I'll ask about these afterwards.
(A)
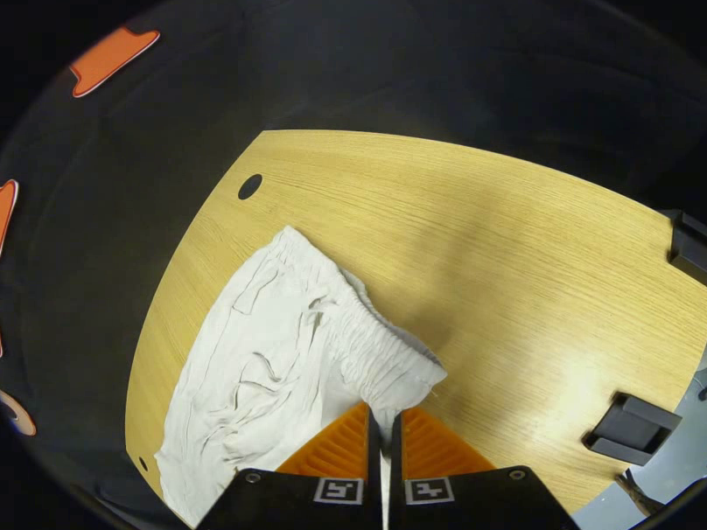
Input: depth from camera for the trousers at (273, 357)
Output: 270 mm
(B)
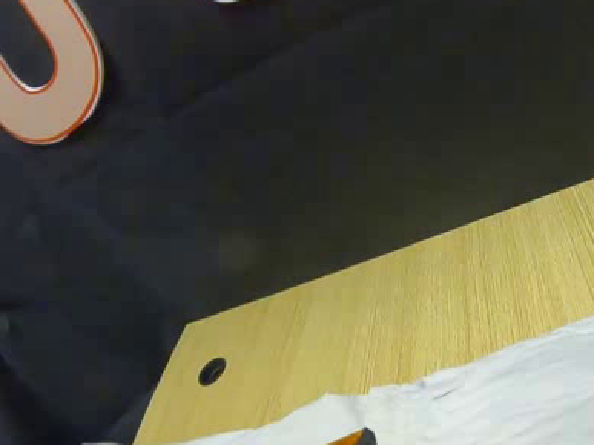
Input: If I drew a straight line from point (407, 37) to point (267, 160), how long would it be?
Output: 219 mm
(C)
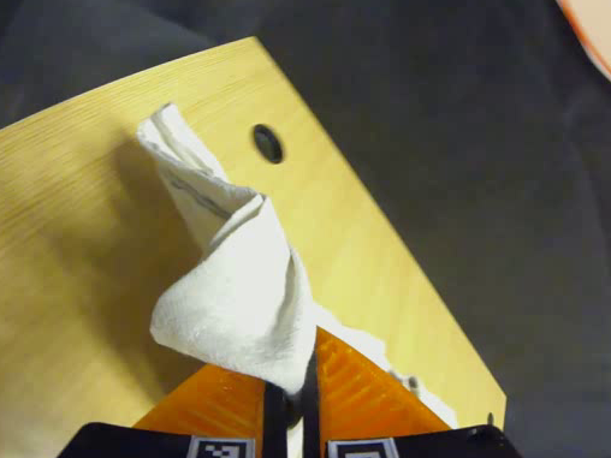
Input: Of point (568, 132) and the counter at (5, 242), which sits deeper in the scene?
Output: point (568, 132)
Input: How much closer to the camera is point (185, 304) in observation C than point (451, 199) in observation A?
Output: 140 mm
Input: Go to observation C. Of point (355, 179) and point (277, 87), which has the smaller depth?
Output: point (277, 87)
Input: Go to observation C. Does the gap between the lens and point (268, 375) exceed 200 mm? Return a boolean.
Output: false
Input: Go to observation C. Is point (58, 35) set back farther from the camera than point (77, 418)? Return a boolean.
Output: true
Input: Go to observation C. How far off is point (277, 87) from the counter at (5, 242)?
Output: 440 mm
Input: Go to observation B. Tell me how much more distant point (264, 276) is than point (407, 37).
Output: 293 mm
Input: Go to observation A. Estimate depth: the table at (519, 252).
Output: 213 mm
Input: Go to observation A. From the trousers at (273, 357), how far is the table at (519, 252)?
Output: 265 mm
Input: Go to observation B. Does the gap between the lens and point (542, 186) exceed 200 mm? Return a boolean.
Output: true
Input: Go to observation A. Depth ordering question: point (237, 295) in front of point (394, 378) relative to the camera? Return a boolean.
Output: false
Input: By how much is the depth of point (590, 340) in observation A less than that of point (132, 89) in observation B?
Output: 362 mm
